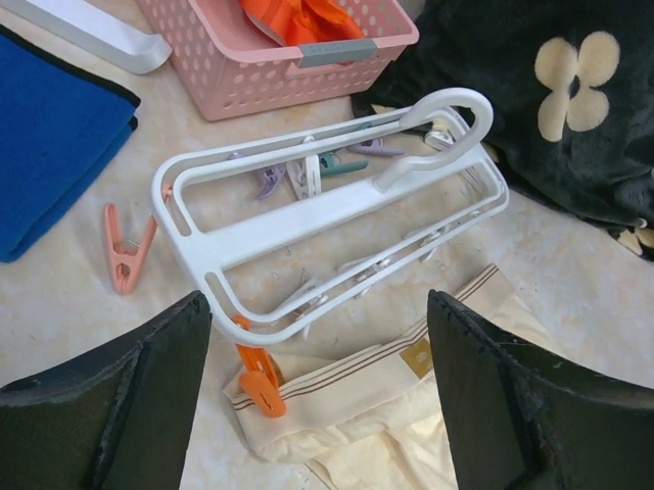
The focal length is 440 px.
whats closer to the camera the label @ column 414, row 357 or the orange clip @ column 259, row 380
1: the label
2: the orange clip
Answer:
2
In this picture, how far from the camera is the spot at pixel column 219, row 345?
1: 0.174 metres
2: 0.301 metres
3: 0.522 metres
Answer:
2
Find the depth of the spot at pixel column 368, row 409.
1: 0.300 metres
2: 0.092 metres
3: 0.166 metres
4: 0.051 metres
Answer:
1
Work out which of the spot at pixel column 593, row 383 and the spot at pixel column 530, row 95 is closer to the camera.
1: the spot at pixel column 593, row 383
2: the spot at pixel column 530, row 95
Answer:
1
